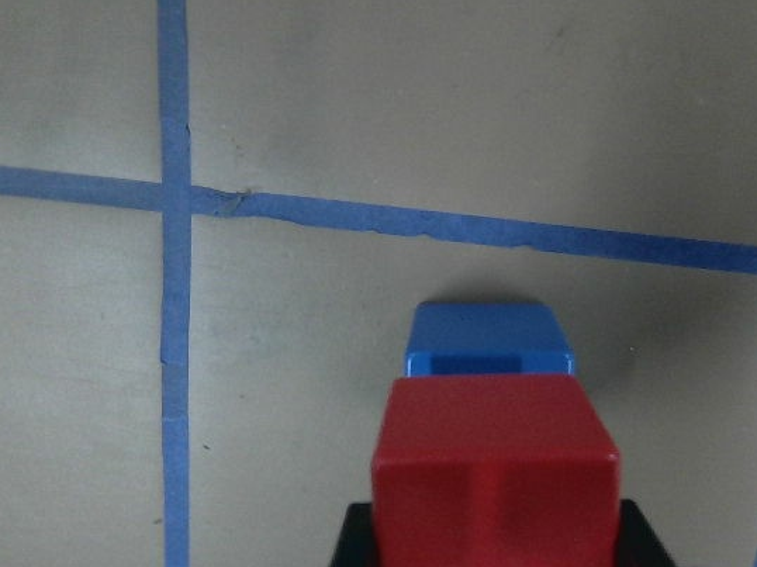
1. What planar move lines the claw up with the blue block @ (456, 336), no forward motion?
left by 8 mm, then up by 43 mm
2. Current distance from fingertips to the red block @ (497, 469)?
about 37 mm
3. Advance the TCP 20 mm along its approach direction: would it remain short of the blue block @ (456, 336)? (Y/N)
Y
